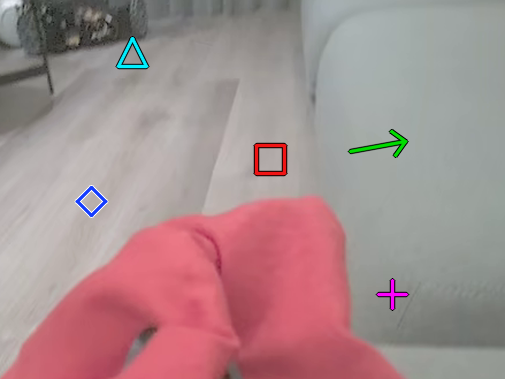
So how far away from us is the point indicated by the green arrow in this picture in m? 0.73 m
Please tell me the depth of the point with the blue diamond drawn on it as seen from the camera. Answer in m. 1.41 m
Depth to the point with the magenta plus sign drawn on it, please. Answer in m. 0.52 m
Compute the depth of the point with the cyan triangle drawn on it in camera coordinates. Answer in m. 2.83 m
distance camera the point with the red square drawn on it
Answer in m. 1.60 m
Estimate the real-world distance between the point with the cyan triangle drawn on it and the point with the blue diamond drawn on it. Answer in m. 1.58 m
